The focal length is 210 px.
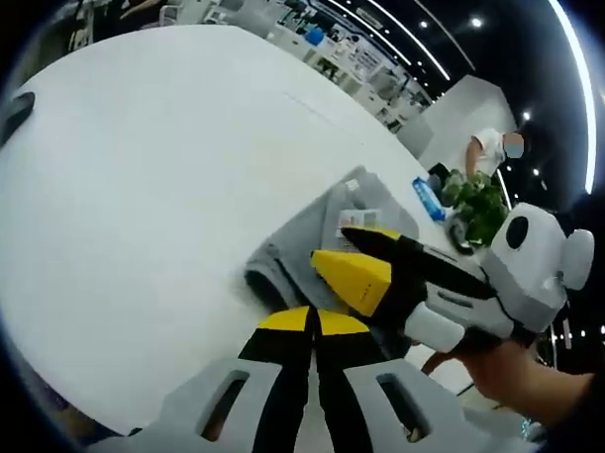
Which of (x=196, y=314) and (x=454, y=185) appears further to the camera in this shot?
(x=454, y=185)

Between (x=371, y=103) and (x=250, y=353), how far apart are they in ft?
9.576

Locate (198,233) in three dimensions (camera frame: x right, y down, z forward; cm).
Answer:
(-7.9, 0.6, 14.6)

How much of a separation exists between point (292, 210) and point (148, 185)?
0.477 ft

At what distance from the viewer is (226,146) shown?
20.9 centimetres

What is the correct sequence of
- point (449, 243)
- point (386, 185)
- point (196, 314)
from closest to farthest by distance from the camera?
point (196, 314) < point (386, 185) < point (449, 243)

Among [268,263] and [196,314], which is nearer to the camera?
[196,314]

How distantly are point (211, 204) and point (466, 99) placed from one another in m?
4.305

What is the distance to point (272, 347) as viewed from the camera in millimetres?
70

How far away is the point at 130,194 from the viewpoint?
12.1 cm

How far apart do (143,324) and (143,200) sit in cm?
9.2

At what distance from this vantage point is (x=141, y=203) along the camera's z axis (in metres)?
0.125

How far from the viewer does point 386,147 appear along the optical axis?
27.21 inches

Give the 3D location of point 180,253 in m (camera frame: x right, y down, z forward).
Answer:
(-0.087, 0.020, 0.130)

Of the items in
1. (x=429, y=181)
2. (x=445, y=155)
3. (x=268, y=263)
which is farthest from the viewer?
(x=445, y=155)

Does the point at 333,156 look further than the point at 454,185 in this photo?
No

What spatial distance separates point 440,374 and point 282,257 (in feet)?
1.126

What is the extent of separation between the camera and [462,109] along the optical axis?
7.818 feet

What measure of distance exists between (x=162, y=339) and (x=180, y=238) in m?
0.073

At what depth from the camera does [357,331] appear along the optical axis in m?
0.084

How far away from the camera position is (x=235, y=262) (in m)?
0.154

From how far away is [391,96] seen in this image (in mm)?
2759

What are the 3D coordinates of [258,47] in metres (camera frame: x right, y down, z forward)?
(-0.168, -0.654, 0.551)
